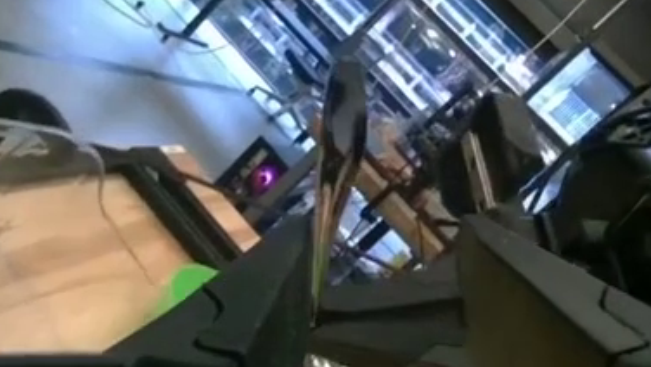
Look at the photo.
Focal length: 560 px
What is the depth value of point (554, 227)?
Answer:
I'd estimate 0.2 metres.
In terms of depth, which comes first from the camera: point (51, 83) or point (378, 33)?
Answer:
Point (51, 83) is closer.
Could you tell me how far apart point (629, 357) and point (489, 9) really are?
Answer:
My estimate is 4.5 metres.
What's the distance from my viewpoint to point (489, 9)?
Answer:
That's 4.2 metres.
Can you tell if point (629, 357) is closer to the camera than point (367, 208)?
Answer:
Yes
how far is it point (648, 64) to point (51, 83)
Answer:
Looks like 4.0 metres.
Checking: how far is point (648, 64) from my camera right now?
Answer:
I'd say 4.1 metres.
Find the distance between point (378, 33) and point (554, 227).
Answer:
Best guess: 4.3 metres.
